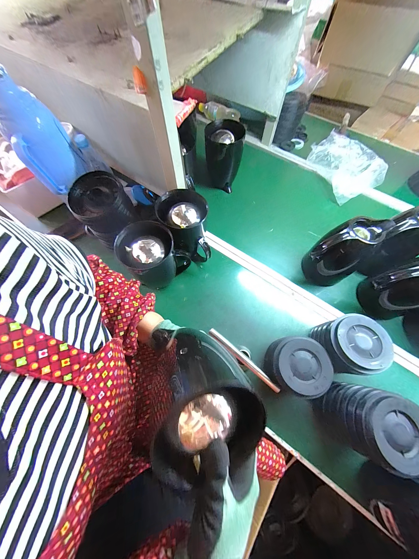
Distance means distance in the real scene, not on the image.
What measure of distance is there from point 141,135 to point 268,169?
545 mm

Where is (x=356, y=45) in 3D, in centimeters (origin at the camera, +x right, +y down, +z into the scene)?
(78.3, -124.6, 102.2)

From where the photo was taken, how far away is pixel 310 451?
0.438 metres

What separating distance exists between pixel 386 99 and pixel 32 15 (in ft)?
5.790

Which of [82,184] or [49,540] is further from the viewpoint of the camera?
[82,184]

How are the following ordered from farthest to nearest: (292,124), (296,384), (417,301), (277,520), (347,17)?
(347,17) > (292,124) > (277,520) > (417,301) > (296,384)

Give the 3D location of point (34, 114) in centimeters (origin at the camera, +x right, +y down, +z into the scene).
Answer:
(-41.6, -39.3, 45.6)

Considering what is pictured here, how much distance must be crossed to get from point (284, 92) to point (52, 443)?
1.079 meters

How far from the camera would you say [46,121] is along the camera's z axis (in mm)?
473

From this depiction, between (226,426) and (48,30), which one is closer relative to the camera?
(226,426)

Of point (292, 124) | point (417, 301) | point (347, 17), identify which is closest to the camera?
point (417, 301)

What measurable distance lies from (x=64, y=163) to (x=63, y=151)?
0.031 meters

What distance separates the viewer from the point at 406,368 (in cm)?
50.5

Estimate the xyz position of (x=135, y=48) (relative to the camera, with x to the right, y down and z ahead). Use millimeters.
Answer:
(-113, -351, 292)

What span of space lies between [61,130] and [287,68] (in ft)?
2.403

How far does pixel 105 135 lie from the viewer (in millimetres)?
619

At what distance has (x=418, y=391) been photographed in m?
0.488

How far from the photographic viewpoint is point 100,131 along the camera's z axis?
609 mm

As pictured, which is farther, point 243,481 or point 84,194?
point 84,194

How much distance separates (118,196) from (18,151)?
23.3 cm

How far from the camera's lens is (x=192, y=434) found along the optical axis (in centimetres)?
22.7

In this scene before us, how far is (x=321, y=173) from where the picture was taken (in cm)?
76.2

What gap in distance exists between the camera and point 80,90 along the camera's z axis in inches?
19.25
